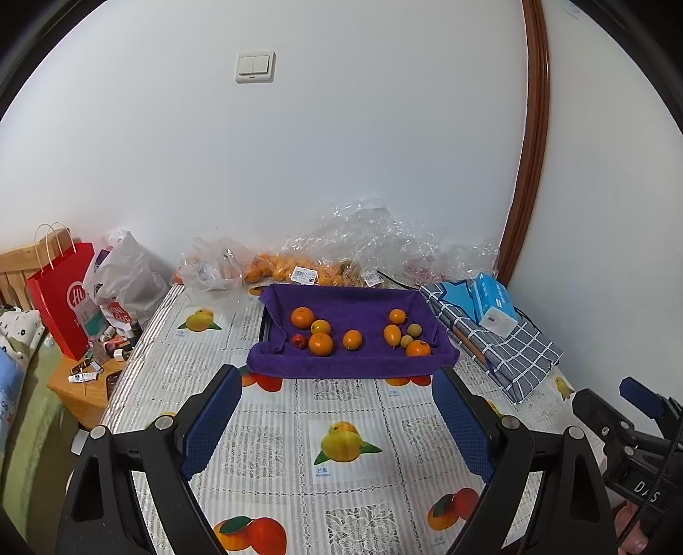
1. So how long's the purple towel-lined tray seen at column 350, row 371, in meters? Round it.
It's about 0.33 meters long.
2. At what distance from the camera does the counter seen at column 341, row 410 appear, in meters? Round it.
Roughly 0.35 meters.
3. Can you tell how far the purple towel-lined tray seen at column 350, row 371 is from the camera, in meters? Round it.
About 0.39 meters.
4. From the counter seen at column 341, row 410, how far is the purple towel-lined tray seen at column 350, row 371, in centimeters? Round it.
It comes to 6 centimeters.
